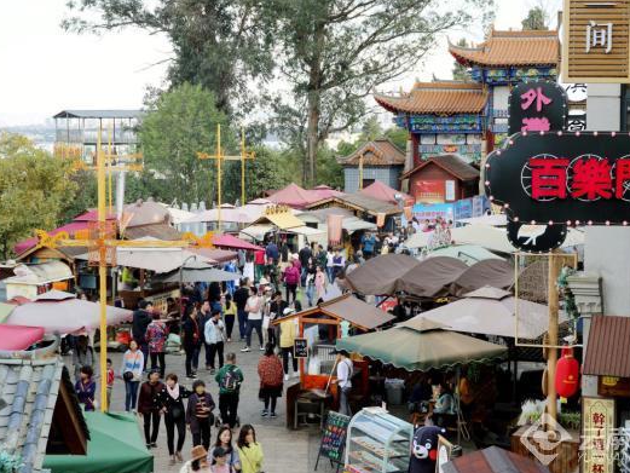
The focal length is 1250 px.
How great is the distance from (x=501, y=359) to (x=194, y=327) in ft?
18.9

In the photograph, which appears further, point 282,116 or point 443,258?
point 282,116

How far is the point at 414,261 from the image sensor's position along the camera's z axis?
22.4 m

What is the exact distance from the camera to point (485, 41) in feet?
165

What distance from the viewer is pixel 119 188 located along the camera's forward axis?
1987 centimetres

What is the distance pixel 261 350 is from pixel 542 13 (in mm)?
46883

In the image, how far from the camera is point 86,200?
146 feet

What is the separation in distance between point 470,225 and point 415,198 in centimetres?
2582

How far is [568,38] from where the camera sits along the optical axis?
414 inches

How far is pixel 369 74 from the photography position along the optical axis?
61550 millimetres

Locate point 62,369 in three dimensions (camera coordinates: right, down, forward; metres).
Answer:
(-1.69, 0.89, 8.33)

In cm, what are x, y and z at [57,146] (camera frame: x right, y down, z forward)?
(-867, -301, 4195)

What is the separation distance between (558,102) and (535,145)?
4.65m

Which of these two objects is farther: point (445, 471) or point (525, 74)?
point (525, 74)

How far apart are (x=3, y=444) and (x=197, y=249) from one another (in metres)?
19.3

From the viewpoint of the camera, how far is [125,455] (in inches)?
466

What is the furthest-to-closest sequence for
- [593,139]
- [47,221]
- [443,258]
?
[47,221] > [443,258] > [593,139]

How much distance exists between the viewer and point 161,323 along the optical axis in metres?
21.1

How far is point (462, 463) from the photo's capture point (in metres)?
11.1

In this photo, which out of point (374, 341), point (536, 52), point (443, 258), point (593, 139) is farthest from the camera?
point (536, 52)

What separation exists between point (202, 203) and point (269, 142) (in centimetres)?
2395

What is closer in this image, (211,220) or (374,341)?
(374,341)

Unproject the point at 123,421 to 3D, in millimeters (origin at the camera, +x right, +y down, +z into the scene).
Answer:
(-1971, 1909, 12852)
